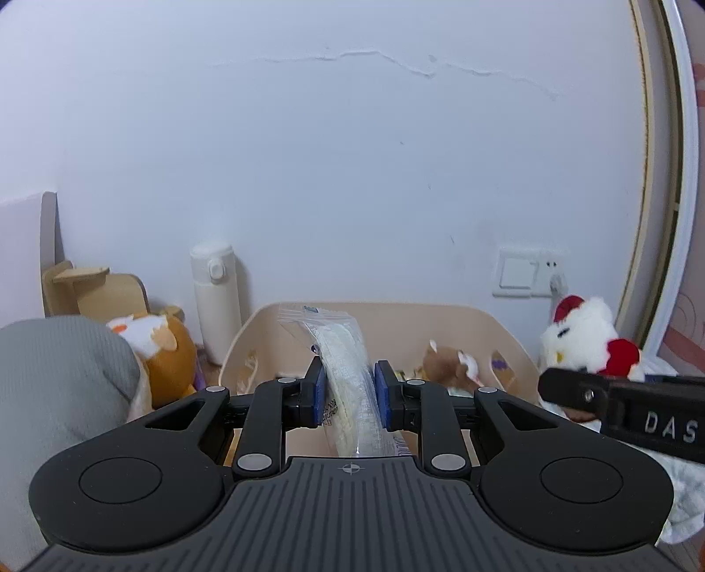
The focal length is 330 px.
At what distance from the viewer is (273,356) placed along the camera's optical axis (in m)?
0.421

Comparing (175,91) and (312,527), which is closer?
(312,527)

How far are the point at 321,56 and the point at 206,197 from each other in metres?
0.268

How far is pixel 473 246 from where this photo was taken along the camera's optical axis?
51.0cm

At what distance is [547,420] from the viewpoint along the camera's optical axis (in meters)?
0.071

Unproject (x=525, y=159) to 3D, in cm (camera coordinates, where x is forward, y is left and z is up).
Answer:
(46.3, -28.7, 21.4)

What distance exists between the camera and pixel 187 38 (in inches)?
13.56

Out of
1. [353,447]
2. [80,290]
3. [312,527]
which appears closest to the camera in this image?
[312,527]

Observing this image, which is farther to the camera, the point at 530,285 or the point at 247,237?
the point at 530,285

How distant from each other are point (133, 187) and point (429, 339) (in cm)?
50.6

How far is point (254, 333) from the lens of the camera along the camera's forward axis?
36.9 centimetres

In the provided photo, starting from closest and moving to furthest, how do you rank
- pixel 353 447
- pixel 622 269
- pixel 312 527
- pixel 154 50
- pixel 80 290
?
pixel 312 527, pixel 353 447, pixel 154 50, pixel 80 290, pixel 622 269

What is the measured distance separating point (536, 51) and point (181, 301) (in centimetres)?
74.7

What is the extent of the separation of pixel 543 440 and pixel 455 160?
0.472 metres

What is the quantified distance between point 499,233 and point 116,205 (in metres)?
0.638

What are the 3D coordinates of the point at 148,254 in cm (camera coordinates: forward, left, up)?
(46.3, 33.3, 5.4)

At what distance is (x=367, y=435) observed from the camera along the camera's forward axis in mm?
119

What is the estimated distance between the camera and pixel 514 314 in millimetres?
565

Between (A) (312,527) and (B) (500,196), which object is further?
(B) (500,196)

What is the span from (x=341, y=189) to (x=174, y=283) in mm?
307

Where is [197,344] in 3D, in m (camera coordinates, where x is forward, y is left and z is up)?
(0.519, 0.267, -0.098)

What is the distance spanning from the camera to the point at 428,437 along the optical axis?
70 mm

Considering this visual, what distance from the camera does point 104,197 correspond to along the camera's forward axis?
418mm
